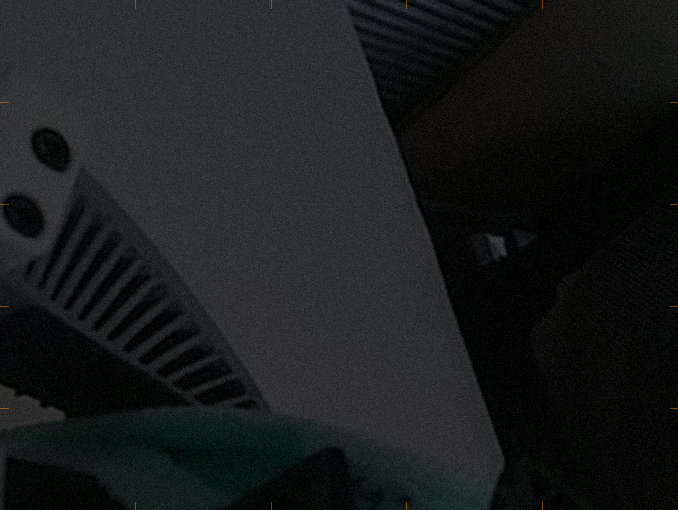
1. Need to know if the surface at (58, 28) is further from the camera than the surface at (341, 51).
no
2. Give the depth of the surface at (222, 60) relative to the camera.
44 centimetres
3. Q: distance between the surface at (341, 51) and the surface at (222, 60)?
8 centimetres
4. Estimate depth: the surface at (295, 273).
43 centimetres
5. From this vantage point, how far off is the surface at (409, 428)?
44 centimetres
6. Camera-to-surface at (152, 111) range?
40 centimetres
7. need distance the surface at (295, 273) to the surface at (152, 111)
9 centimetres
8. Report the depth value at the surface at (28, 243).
13 centimetres
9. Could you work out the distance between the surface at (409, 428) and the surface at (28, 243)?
33 centimetres
